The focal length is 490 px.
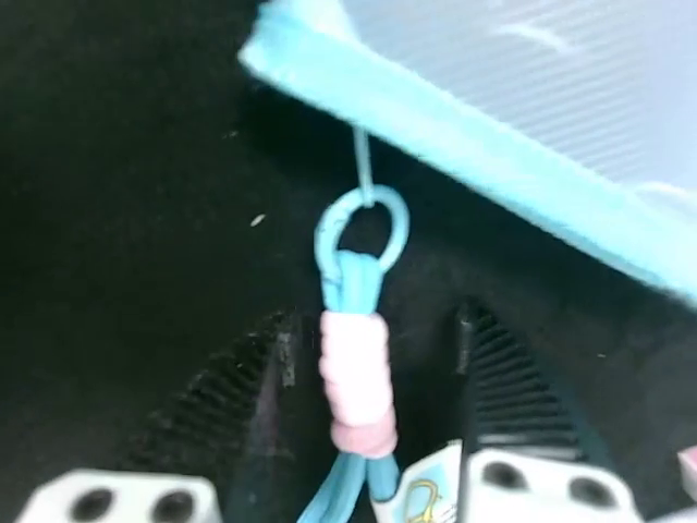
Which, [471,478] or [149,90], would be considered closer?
[471,478]

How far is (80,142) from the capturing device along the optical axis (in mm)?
106

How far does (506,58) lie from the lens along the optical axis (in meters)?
0.10

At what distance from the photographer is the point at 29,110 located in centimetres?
10.3

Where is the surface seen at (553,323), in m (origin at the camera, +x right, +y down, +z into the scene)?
(0.053, 0.017, 0.126)

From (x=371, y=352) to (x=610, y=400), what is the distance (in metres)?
0.07

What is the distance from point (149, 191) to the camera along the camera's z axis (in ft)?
0.36

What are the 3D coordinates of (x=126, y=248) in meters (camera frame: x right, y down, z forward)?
(-0.050, -0.002, 0.115)

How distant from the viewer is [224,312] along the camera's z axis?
12.2 centimetres

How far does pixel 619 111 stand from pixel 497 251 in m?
0.04

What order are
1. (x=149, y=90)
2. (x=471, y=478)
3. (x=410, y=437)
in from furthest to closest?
(x=410, y=437), (x=149, y=90), (x=471, y=478)

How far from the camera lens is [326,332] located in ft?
0.36

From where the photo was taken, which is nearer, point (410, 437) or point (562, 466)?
point (562, 466)

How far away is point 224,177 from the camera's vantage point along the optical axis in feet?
0.36

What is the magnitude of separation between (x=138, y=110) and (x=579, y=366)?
4.87 inches

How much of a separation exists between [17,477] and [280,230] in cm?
10.3

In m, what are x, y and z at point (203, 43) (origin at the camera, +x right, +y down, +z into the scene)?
(-0.028, -0.043, 0.100)

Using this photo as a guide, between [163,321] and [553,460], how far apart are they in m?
0.09

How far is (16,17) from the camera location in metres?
0.10

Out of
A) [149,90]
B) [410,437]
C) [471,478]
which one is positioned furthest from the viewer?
[410,437]

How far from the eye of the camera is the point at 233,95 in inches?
4.11

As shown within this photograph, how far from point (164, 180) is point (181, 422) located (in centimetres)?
5.2
